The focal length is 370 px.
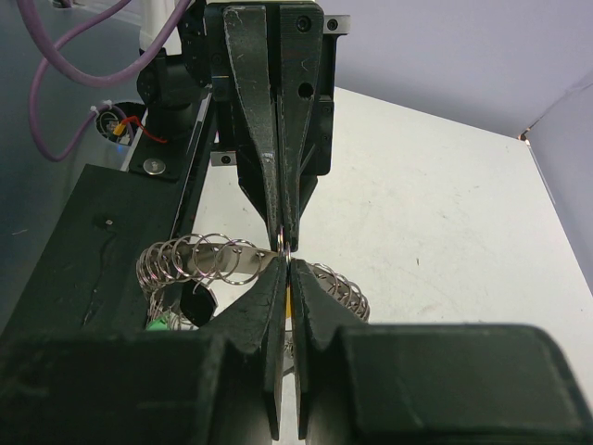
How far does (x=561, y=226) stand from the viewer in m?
0.73

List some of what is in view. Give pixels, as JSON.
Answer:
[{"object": "green key", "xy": [157, 324]}]

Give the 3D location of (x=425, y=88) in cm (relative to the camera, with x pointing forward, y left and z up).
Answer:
(81.6, -29.5, 29.8)

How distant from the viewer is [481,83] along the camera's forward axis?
0.80m

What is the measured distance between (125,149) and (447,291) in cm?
52.8

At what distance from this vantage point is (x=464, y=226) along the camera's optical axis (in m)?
0.65

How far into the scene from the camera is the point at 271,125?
0.18 meters

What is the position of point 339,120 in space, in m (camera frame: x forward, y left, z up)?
(0.711, -0.088, 0.195)

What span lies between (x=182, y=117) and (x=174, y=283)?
1.282 feet

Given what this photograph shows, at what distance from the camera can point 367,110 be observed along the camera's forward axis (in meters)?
0.75

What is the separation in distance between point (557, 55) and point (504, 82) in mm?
100

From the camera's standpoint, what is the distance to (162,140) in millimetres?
545

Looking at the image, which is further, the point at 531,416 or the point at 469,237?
the point at 469,237

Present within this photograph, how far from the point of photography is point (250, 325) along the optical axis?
80 mm

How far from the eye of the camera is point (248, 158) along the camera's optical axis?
22.1cm

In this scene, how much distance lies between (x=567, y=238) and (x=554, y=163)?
0.607 feet

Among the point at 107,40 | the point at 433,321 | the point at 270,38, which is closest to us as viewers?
the point at 270,38

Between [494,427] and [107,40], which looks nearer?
[494,427]
